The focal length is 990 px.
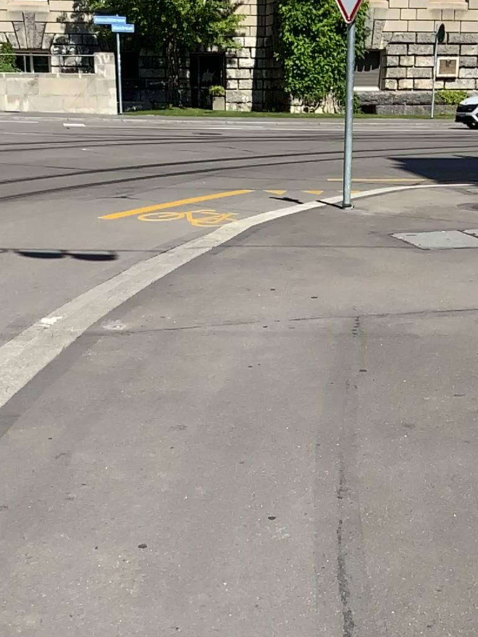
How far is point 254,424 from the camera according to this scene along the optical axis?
401 cm

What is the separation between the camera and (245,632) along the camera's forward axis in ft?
8.34

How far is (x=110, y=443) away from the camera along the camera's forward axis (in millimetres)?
3838

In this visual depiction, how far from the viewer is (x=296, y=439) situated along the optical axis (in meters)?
3.86

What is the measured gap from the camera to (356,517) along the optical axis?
3.20m

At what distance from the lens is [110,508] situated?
3.29 m

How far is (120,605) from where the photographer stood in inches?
106

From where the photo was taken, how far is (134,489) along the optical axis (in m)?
3.42
